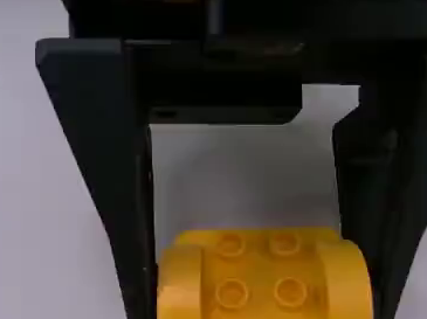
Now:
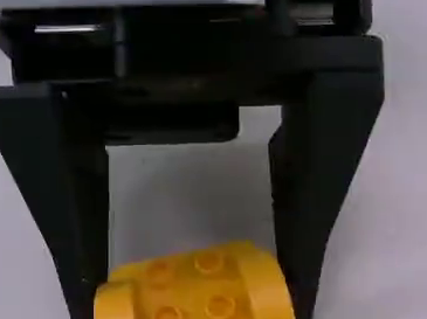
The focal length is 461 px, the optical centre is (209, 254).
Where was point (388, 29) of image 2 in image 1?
out of view
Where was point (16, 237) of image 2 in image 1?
[50, 202]
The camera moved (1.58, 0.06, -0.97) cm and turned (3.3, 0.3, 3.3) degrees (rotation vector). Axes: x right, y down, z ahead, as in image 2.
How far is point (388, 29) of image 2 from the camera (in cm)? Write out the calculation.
In image 1: out of view, so can't triangulate
Estimated depth ≈ 24.8 cm
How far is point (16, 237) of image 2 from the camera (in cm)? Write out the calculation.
In image 1: (50, 202)
Lens distortion: small
Without the rotation = (50, 202) rotated by (-3.3, -0.3, -3.3) degrees = (46, 238)
Disparity in x = 46 − 16 = 30 px
Pixels from centre = 46 − 209 = -163 px
Depth = (focal length × move right − pixels from centre × move ahead) / disparity = (461 × 1.58 − (-163) × (-0.97)) / 30 = (728.38 − 158.11) / 30 = 570.27 / 30 = 19.0 cm
